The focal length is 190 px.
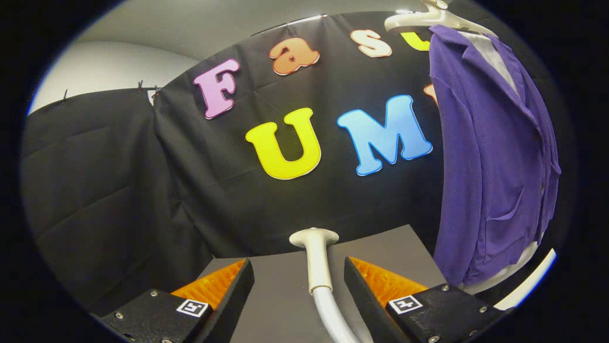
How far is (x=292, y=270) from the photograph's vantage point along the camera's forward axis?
0.325 meters

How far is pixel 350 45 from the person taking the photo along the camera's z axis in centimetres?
71.0

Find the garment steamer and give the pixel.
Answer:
(319, 260)

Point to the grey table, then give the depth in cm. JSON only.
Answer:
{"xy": [278, 307], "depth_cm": 22.8}

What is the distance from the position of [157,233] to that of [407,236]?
2.855ft

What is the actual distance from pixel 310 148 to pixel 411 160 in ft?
1.469

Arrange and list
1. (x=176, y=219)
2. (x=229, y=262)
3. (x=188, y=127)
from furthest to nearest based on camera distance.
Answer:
(x=188, y=127) > (x=176, y=219) > (x=229, y=262)

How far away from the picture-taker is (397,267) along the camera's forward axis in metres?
0.245

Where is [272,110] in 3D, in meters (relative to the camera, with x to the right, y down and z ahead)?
(-0.142, -0.319, 0.817)

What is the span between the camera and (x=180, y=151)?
76.6 centimetres

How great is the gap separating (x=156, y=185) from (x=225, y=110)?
514 millimetres

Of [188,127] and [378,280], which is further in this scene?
[188,127]

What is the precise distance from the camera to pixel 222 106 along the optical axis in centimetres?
81.4

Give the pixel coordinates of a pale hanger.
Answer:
(430, 17)

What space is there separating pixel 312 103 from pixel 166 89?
2.824 feet

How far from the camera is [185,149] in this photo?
77.8 centimetres

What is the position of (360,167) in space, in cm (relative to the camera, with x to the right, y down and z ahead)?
(23.7, -1.8, 78.6)

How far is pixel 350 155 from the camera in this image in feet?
2.589

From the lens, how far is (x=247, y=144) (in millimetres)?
827

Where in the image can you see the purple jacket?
(491, 155)

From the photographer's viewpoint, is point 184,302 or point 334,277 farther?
point 334,277
